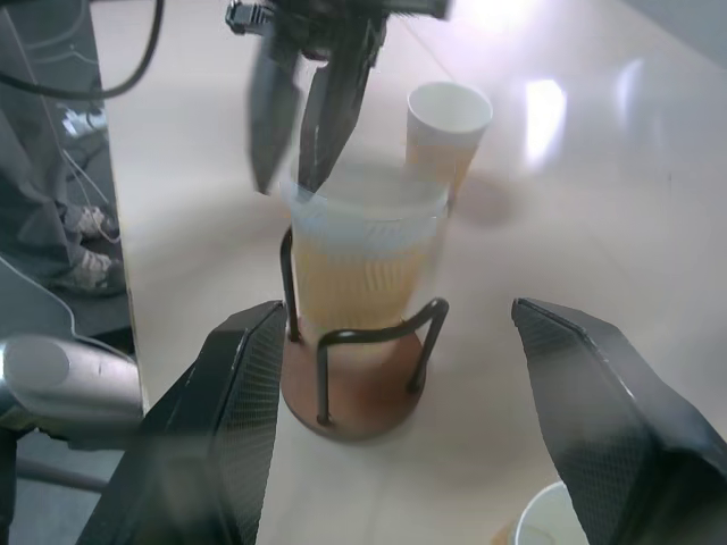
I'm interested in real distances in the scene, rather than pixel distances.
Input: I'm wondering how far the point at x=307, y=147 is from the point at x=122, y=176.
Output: about 29 centimeters
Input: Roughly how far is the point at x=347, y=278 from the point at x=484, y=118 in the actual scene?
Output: about 24 centimeters
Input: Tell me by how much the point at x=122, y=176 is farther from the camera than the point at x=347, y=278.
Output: about 20 centimeters
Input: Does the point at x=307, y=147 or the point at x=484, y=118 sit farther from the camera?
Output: the point at x=484, y=118
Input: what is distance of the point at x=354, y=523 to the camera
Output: about 25 centimeters
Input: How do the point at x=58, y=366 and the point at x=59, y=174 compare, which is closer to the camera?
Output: the point at x=58, y=366
